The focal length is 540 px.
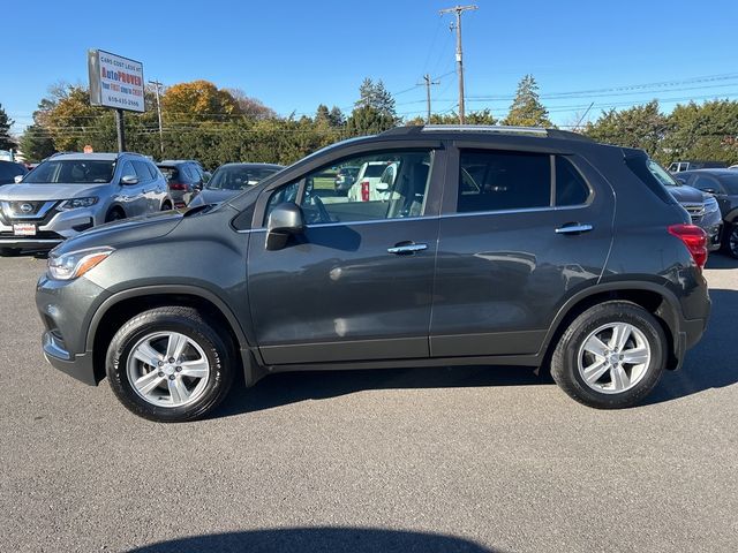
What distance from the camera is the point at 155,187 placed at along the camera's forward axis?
10820 mm

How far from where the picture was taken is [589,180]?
3.68 metres

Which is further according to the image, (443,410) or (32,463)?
(443,410)

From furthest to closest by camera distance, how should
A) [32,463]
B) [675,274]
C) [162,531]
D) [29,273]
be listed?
1. [29,273]
2. [675,274]
3. [32,463]
4. [162,531]

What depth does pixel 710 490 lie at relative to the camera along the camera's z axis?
2863 mm

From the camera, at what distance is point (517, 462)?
10.2ft

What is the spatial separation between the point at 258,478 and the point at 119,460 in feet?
2.82

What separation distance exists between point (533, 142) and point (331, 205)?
4.75ft

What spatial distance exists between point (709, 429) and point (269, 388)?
3.04 meters

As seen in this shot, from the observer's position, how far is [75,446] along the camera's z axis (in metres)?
3.27

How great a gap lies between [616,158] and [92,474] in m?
3.84

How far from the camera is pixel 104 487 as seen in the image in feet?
9.43

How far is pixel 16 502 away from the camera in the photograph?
272 cm

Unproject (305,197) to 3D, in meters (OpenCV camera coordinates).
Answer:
(-0.43, -0.53, 3.61)

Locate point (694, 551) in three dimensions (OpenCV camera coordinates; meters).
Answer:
(1.45, 1.23, 2.41)

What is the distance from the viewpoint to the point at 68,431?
3.45 metres

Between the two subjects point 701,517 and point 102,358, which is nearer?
point 701,517

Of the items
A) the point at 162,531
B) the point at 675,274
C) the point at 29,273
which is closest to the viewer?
the point at 162,531

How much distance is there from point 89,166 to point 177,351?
7607mm

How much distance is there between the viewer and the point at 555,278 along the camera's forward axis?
3.55 m

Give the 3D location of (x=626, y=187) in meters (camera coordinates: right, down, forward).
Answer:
(1.75, -0.61, 3.68)

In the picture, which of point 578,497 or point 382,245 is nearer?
point 578,497

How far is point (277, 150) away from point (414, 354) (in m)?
43.5
